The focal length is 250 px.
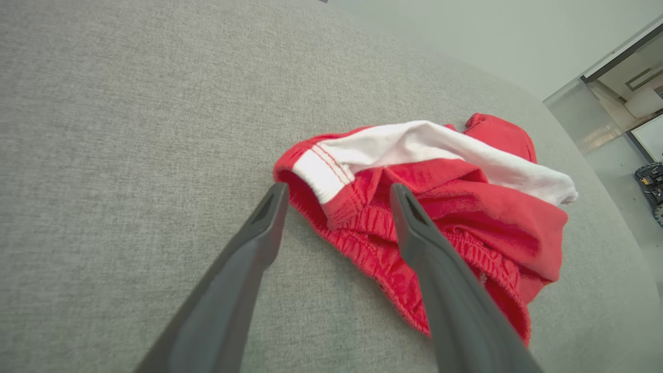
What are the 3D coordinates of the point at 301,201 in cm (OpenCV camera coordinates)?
(-1.6, 1.2, 12.9)

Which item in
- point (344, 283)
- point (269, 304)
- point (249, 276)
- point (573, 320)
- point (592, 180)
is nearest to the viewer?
point (249, 276)

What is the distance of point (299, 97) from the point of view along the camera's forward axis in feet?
0.640

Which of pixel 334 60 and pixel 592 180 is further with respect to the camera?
pixel 592 180

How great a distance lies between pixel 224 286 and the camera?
0.201 ft

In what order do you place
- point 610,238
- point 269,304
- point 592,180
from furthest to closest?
point 592,180 → point 610,238 → point 269,304

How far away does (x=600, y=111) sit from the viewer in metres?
2.933

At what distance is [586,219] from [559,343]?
0.205 m

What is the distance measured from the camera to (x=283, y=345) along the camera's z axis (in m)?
0.121

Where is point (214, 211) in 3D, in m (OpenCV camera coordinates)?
(-0.062, 0.017, 0.132)

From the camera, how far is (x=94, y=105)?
0.427 feet

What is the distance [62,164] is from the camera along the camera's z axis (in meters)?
0.113

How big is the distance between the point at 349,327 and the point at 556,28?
102.4 centimetres

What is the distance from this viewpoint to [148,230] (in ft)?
0.382

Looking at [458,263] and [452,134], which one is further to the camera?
[452,134]

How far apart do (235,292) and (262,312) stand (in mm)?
72

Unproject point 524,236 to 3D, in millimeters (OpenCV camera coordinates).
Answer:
(115, 35, 148)

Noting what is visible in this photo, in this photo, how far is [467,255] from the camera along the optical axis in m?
0.143

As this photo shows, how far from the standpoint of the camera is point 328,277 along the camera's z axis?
0.142m

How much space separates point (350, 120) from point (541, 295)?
228 mm

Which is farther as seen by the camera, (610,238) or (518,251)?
(610,238)

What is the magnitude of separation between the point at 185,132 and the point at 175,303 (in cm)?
9.1

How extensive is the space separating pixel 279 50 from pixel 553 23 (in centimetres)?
91.2
